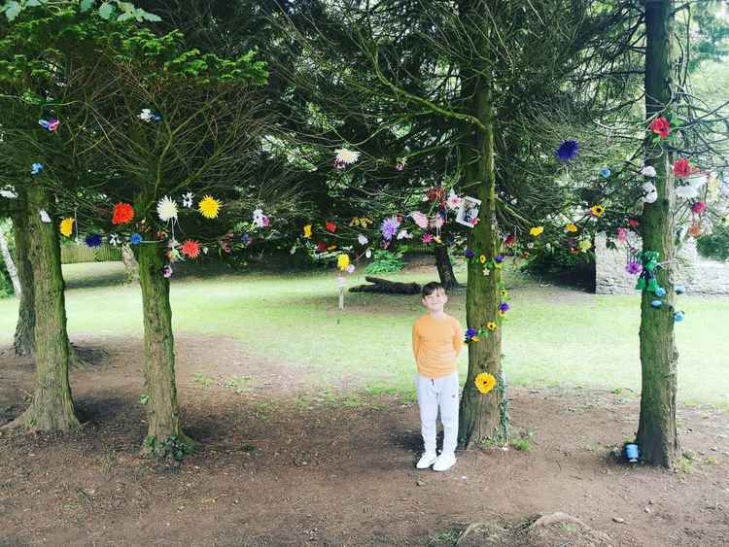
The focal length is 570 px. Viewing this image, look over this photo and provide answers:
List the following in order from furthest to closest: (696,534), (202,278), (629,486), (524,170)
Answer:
1. (202,278)
2. (524,170)
3. (629,486)
4. (696,534)

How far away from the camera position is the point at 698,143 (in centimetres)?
512

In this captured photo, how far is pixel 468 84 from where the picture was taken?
5.70 m

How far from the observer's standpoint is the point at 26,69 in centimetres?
378

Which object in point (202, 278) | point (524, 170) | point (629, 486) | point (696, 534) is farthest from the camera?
point (202, 278)

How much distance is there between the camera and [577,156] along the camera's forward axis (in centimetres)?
495

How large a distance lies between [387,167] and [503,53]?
1.70 metres

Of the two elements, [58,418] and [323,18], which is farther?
[58,418]

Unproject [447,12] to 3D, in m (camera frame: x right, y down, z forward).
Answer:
(0.70, -2.19, 4.80)

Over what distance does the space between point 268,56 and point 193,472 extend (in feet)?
12.8

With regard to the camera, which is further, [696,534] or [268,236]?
[268,236]

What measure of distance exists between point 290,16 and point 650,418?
497 centimetres

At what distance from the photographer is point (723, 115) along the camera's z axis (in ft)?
16.6

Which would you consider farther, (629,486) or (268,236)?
(268,236)

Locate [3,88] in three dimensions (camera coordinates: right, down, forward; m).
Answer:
(-2.67, -1.36, 4.23)

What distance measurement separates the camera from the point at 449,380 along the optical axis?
5.00 m

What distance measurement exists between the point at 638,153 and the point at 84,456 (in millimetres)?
5869

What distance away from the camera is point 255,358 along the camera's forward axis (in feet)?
34.9

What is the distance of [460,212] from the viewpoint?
18.1ft

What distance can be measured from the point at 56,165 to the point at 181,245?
1216 mm

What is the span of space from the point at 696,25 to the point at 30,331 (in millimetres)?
10849

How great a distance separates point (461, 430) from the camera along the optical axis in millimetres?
5738

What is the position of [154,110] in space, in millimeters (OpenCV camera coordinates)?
(-1601, -1242, 4355)
